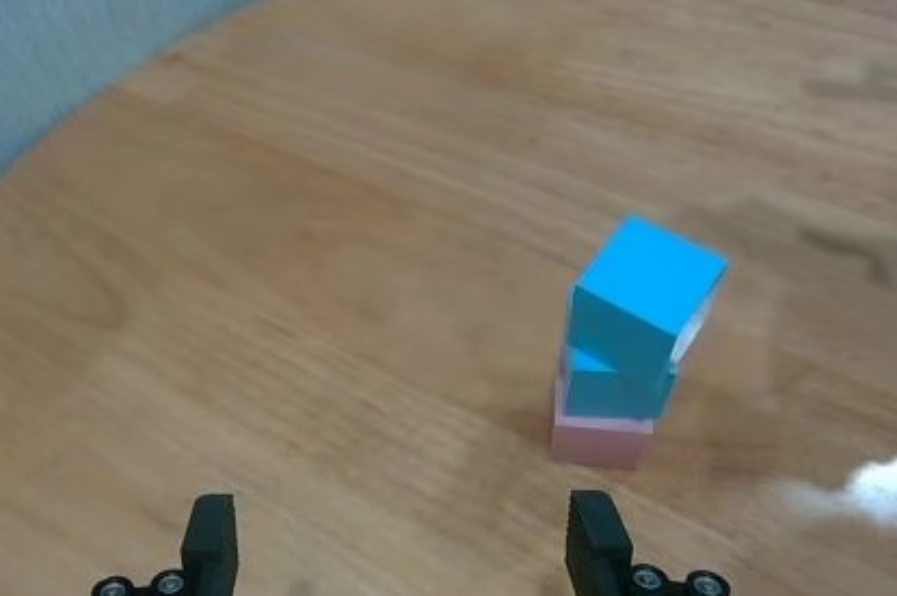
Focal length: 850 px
gripper opening for the blue block near (640, 303):
33 mm.
depth to the pale pink block near (582, 439):
277 mm.
measured depth of the blue block near (640, 303):
224 mm.
range the blue block near (640, 303) to the pale pink block near (582, 439):
70 mm.
